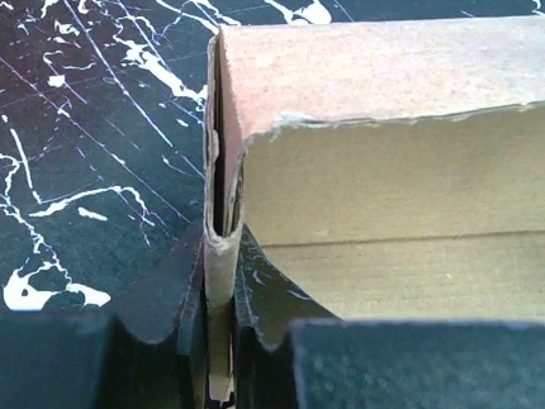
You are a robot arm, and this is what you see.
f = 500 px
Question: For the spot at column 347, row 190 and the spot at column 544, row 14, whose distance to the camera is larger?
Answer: The spot at column 544, row 14

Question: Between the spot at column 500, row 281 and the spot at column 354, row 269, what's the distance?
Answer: Around 5.2 cm

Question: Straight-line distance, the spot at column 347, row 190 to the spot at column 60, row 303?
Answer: Around 10.0 cm

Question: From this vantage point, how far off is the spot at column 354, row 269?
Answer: Around 17.6 cm

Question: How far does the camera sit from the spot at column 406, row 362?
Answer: Around 3.4 cm

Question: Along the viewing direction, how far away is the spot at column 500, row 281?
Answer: Around 18.2 cm

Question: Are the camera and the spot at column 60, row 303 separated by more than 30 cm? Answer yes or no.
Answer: No

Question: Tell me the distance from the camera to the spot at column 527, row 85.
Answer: Around 9.1 cm

